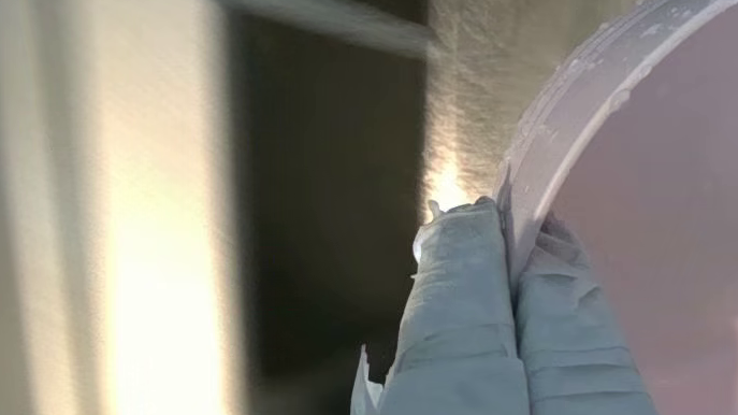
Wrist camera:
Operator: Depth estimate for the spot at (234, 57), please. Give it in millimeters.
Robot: 476mm
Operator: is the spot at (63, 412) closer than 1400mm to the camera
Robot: yes
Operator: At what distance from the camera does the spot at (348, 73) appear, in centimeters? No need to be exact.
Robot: 55cm
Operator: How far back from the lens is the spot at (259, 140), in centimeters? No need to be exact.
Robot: 49cm
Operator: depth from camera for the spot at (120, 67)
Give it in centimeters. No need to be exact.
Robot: 53cm
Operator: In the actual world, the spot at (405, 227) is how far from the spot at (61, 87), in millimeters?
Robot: 291mm
